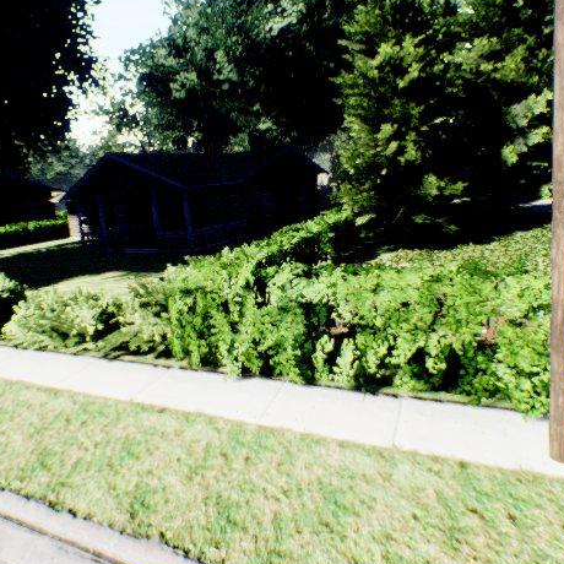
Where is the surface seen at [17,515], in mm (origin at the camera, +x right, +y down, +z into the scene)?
(-2826, 2459, 4329)

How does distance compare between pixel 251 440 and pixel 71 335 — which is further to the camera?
pixel 71 335

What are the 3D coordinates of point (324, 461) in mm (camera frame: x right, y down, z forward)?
(463, 2002, 4696)

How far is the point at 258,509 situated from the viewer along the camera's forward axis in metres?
4.12

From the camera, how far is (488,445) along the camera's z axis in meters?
4.77

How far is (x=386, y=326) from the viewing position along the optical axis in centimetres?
570

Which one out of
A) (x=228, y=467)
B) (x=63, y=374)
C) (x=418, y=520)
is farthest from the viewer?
(x=63, y=374)

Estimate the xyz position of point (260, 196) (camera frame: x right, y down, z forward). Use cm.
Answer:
(-146, -570, 2533)

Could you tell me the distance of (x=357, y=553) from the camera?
11.8ft

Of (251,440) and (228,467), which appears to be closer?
(228,467)

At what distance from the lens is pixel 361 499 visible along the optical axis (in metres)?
4.15

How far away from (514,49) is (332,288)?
113 feet

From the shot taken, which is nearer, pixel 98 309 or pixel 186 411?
pixel 186 411

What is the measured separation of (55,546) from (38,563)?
0.18 m

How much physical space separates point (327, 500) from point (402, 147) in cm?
1374

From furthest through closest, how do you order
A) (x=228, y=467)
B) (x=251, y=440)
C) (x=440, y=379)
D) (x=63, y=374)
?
(x=63, y=374), (x=440, y=379), (x=251, y=440), (x=228, y=467)

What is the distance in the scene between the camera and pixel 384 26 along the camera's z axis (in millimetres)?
13862

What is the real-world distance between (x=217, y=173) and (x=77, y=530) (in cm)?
2095

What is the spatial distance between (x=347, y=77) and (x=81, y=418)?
15216 mm

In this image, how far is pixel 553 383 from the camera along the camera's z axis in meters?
4.28

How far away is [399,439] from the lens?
16.3 ft

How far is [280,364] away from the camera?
6.58 meters

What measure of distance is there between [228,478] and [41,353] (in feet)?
20.2
